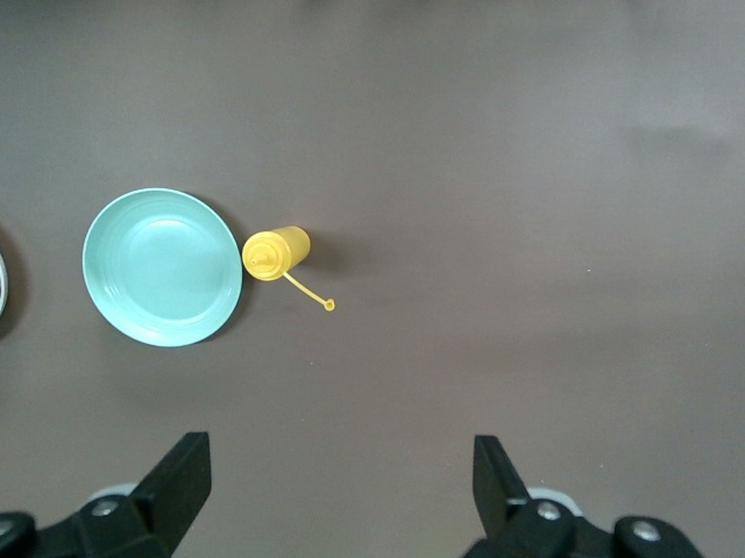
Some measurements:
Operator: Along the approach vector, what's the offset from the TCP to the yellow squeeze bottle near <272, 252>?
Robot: 26.8 cm.
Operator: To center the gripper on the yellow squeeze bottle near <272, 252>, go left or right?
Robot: Left.
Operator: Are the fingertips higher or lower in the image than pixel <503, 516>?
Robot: Higher.
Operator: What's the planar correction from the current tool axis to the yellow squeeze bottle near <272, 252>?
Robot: Left by 8.3 cm; up by 5.6 cm.
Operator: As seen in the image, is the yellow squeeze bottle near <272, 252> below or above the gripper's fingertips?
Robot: Above.
